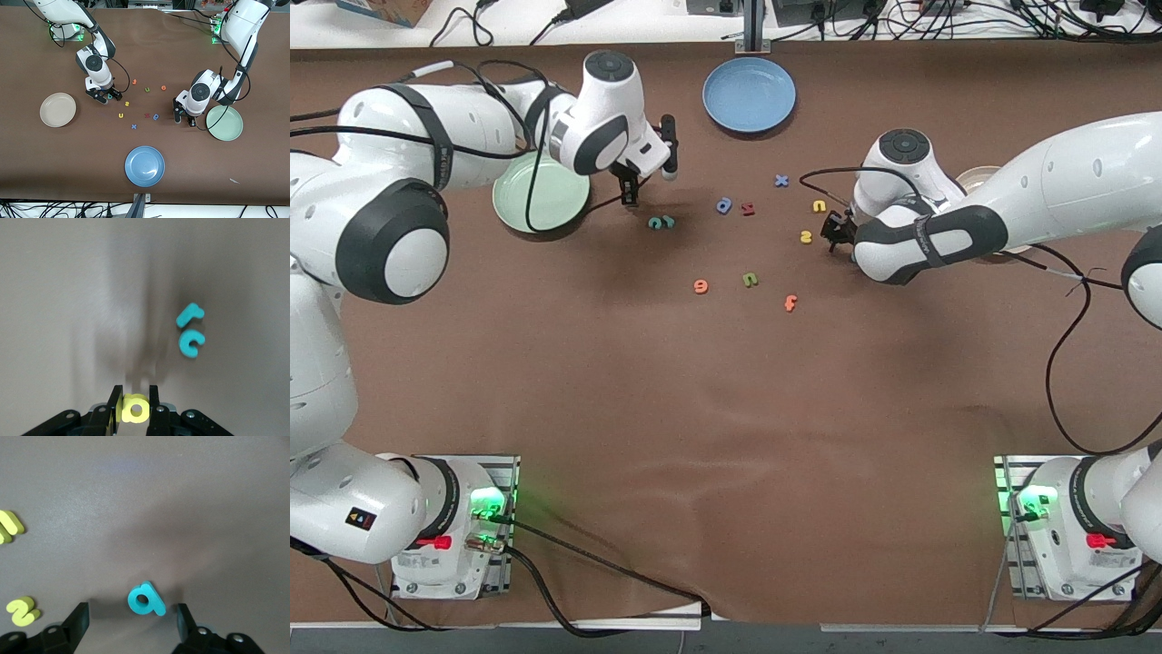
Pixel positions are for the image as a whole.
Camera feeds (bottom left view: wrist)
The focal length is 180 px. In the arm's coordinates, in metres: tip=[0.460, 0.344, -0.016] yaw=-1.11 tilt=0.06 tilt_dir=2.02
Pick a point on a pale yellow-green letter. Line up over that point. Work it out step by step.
Pale yellow-green letter: at (10, 524)
Spot straight below the gripper: (134, 609)
Gap right in the image ~ -0.096 m
Gap up in the image ~ 0.080 m
Image right, in the arm's axes = (cos(yaw), sin(yaw)) = (cos(-1.11), sin(-1.11)) = (0.445, -0.896)
Image up, in the arm's axes = (-sin(yaw), cos(yaw)) = (0.896, 0.445)
Move = gap right * image right + gap up * image up = -0.096 * (0.445, -0.896) + 0.080 * (0.896, 0.445) = (0.029, 0.122) m
New position = tip + move = (0.460, 0.344) + (0.029, 0.122) = (0.489, 0.466) m
Length of the move = sqrt(0.029**2 + 0.122**2) = 0.125 m
Lined up to begin with (within 0.02 m)? 0.125 >= 0.02, so no
